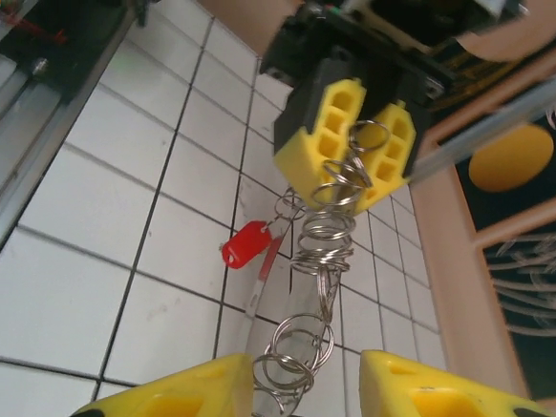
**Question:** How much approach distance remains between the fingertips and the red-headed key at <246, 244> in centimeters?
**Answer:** ~34.0 cm

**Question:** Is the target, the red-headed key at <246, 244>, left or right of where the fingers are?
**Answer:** left

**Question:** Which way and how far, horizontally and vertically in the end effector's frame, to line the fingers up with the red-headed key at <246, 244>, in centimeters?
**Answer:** left: 6.7 cm; down: 14.7 cm

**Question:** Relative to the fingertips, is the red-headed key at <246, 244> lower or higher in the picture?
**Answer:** higher

